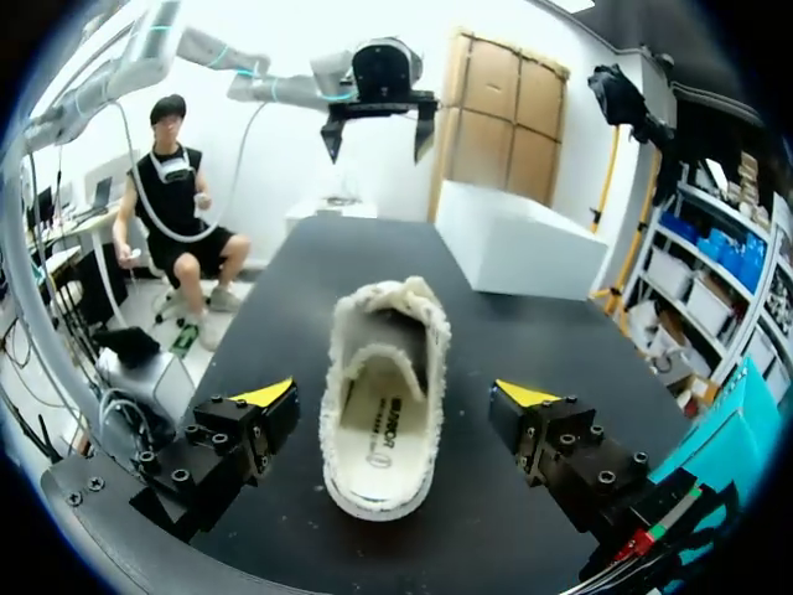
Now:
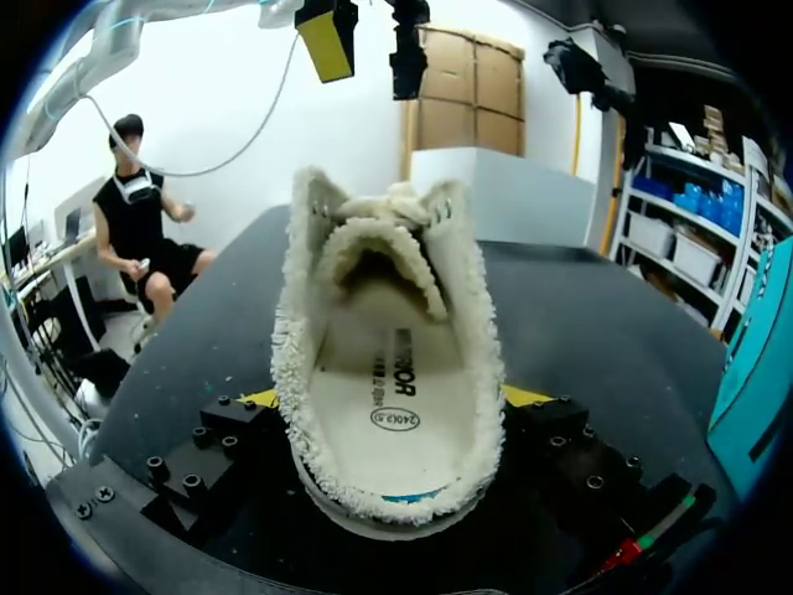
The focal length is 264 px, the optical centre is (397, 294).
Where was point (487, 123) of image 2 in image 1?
[524, 142]
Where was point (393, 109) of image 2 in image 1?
hidden
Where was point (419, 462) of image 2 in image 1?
[392, 486]
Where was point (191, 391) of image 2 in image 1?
hidden
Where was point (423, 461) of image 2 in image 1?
[393, 485]
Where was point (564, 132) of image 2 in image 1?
[599, 157]
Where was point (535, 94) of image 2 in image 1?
[576, 115]
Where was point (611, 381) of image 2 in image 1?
hidden
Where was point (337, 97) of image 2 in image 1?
hidden
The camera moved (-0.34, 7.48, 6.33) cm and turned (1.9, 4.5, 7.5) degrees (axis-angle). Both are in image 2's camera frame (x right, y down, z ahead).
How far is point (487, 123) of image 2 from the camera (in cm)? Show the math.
Match in image 1: (524, 142)
Lens distortion: too large to triangulate
Estimated depth ~ 129.4 cm
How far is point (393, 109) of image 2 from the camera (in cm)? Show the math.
Match in image 1: hidden, so can't triangulate
Estimated depth ~ 126.0 cm
